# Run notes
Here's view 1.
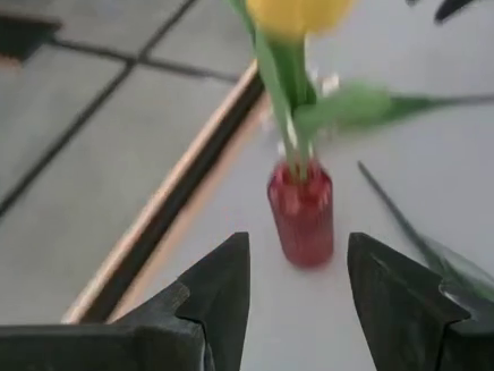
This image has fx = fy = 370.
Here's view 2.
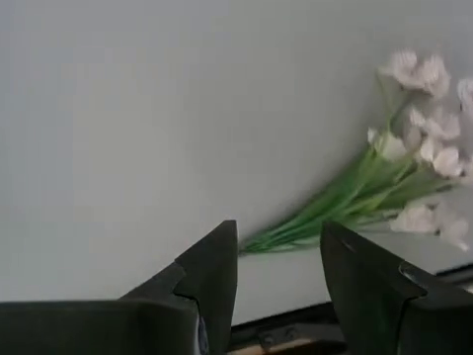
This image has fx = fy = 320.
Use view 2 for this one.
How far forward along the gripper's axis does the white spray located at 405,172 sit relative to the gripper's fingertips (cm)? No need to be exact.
About 12 cm

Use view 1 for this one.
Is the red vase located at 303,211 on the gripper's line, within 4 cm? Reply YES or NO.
NO

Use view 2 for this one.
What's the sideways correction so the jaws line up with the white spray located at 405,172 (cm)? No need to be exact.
10 cm right

